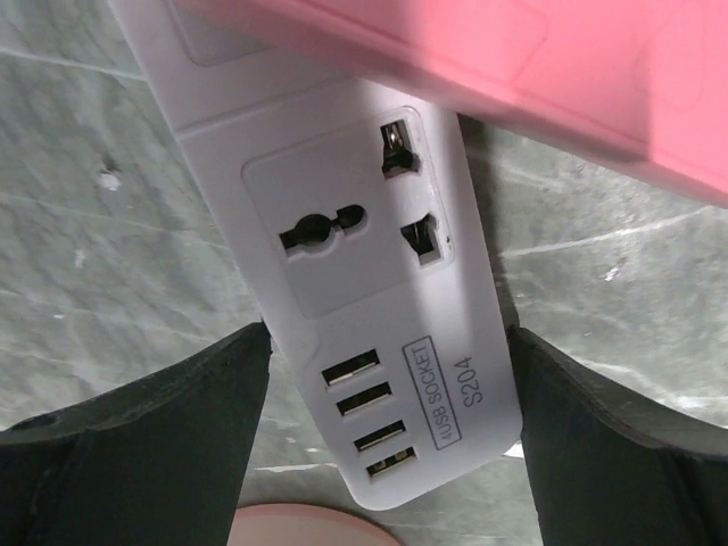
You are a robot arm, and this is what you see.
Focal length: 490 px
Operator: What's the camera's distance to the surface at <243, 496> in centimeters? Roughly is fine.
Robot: Looks like 20 cm.
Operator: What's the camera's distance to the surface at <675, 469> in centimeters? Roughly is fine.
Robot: Looks like 5 cm.
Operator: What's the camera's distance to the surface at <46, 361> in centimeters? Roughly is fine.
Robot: Looks like 17 cm.
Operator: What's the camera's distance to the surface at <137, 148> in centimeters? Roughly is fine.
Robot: Looks like 13 cm.
